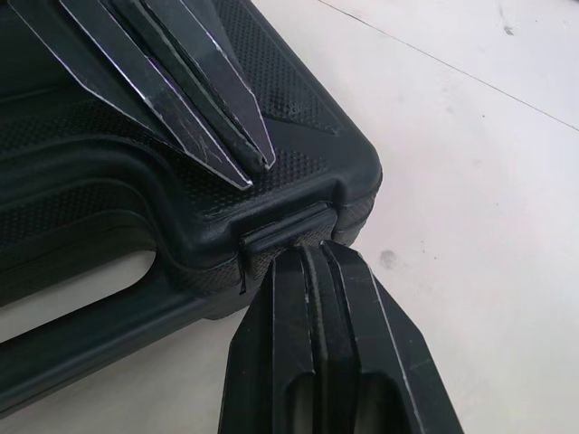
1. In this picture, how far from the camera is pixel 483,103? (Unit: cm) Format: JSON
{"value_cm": 22.6}
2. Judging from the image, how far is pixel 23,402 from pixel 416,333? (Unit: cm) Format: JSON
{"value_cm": 9.7}
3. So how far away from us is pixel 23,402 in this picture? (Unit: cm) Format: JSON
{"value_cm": 8.9}
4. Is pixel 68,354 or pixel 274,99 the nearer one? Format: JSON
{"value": "pixel 68,354"}
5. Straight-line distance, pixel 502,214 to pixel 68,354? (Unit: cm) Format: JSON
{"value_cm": 18.9}
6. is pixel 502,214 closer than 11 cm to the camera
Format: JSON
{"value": false}
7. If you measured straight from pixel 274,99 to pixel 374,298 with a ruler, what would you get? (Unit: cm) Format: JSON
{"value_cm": 7.0}
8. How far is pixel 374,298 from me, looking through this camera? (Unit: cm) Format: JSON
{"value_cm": 6.7}
